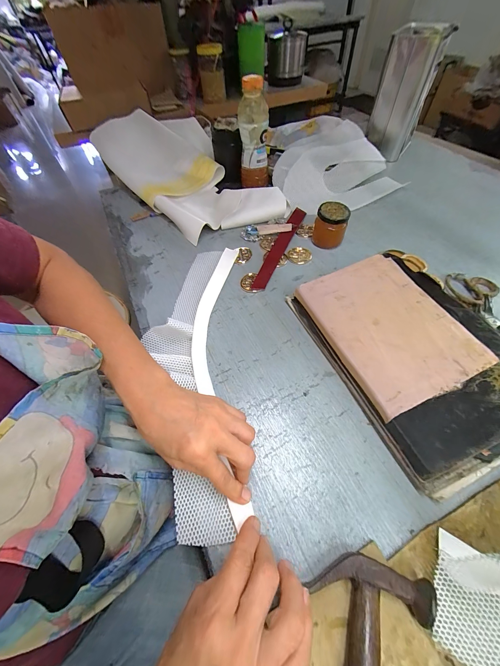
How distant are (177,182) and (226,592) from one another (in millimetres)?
749

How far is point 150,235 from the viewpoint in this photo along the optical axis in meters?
0.561

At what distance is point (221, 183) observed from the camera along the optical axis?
2.166ft

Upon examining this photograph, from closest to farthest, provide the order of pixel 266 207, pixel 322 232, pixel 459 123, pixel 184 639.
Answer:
pixel 184 639, pixel 322 232, pixel 266 207, pixel 459 123

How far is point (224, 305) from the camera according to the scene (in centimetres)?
43.8

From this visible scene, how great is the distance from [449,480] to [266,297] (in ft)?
1.091

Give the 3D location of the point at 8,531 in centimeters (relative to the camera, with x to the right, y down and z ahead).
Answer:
(-16.7, 13.7, 17.6)

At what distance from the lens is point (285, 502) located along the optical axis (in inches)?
10.91

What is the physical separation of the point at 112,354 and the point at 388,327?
0.347 metres

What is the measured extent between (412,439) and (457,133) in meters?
1.956

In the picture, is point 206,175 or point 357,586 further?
point 206,175

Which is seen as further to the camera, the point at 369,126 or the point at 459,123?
the point at 459,123

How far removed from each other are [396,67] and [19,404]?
910mm

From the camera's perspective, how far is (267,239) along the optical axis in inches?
20.71

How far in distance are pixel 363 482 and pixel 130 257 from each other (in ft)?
1.788

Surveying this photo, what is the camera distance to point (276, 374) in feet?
1.186

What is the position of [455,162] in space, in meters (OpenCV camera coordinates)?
(0.570, -0.474, 0.705)

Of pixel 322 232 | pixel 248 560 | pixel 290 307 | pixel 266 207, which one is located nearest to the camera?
pixel 248 560

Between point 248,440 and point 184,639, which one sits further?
point 248,440

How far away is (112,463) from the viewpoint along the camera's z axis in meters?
0.310

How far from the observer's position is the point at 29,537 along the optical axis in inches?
7.66

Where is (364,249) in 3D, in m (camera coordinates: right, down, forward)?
(0.232, -0.170, 0.514)

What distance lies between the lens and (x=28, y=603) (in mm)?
240
